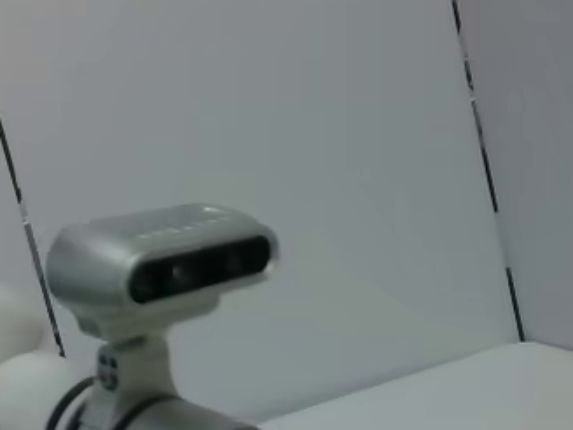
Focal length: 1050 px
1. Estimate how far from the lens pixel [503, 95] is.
916 millimetres
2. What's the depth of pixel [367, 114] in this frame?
933 millimetres
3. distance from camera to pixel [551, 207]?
891 millimetres
